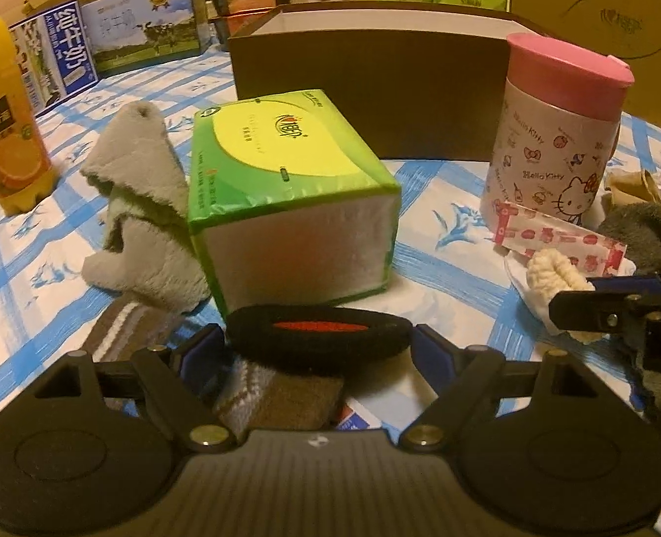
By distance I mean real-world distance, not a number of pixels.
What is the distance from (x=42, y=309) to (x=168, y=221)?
13.4 cm

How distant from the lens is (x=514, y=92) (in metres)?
0.186

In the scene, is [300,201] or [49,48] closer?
[300,201]

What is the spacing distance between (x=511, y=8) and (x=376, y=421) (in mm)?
637

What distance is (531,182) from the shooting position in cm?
20.5

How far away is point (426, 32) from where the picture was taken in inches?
9.00

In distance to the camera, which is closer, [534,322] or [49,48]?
[534,322]

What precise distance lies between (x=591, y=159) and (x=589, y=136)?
0.017 m

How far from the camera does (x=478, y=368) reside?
0.087 metres

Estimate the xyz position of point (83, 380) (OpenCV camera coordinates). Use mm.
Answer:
(-58, 28, 70)

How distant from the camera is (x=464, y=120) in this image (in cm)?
28.3

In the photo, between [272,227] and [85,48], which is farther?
[85,48]

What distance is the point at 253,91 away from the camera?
0.277 m

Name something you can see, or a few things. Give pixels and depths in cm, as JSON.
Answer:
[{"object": "open brown cardboard box", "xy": [376, 91], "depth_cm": 27.0}, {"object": "blue-checked bedsheet", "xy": [446, 273], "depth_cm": 22.4}, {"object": "milk carton", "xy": [60, 61], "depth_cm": 53.4}, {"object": "striped grey sock", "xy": [277, 396], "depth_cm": 14.3}, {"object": "black hair scrunchie", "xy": [320, 336], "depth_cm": 14.2}, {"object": "green tissue pack", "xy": [288, 184], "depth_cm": 15.8}]

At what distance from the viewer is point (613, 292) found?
0.399 feet

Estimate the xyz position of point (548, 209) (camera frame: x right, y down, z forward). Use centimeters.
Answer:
(14.3, -3.6, 20.9)

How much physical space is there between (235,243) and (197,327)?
0.177 ft

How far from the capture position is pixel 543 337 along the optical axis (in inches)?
7.33
